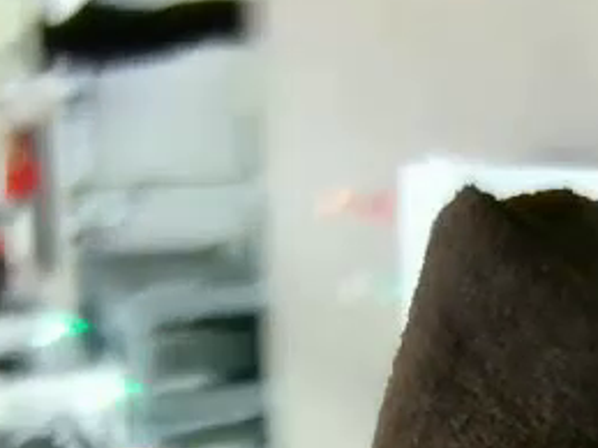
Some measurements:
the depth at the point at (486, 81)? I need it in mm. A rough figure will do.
469
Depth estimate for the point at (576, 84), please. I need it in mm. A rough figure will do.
401
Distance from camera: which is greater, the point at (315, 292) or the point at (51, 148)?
point at (51, 148)
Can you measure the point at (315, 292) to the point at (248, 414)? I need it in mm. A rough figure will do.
1756
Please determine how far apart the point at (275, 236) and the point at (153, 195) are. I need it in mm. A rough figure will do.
2530
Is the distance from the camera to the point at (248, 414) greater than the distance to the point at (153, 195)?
No
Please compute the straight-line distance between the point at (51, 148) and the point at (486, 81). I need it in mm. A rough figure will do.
1654
